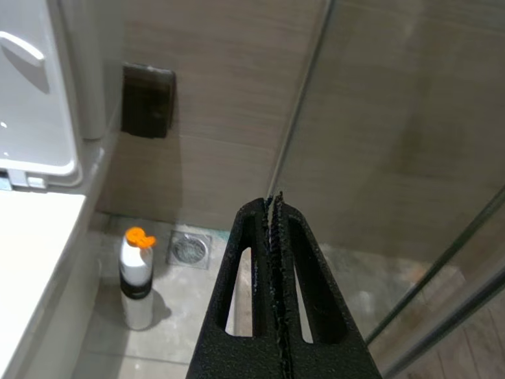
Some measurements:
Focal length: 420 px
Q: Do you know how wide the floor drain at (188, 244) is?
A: 9.3 cm
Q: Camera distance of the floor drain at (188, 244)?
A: 101.1 cm
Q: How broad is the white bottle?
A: 5.4 cm
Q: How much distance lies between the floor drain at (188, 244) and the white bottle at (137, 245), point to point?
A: 34.4 cm
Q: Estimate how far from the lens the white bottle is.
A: 67.1 cm
